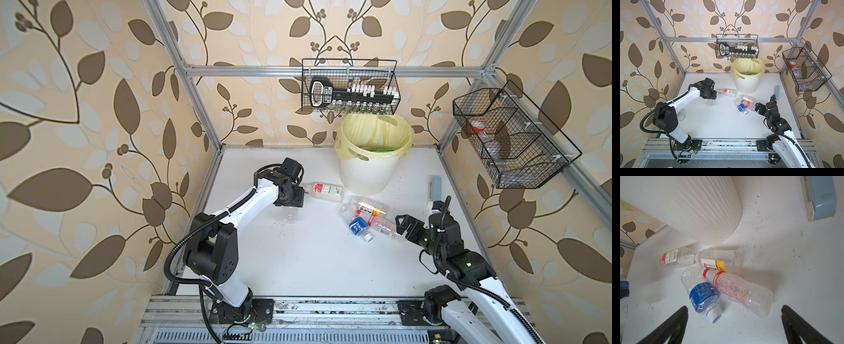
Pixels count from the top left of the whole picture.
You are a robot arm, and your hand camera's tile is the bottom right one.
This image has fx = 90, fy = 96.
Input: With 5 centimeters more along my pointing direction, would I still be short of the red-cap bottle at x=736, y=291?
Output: yep
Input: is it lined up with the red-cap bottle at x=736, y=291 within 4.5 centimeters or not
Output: nope
